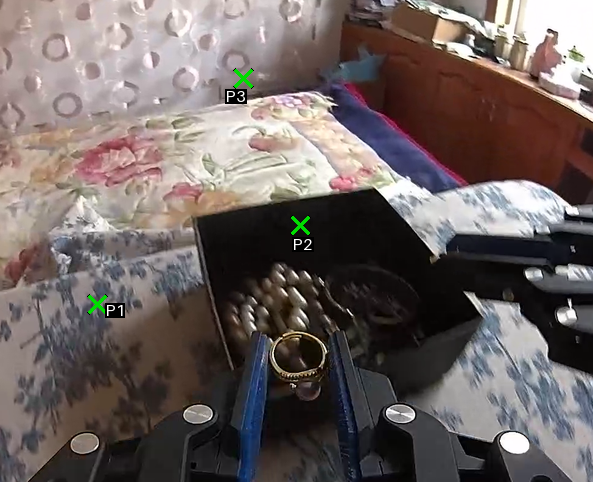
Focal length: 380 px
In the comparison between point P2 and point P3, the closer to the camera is point P2.
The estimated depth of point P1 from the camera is 24cm.
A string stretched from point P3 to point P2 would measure 195cm.
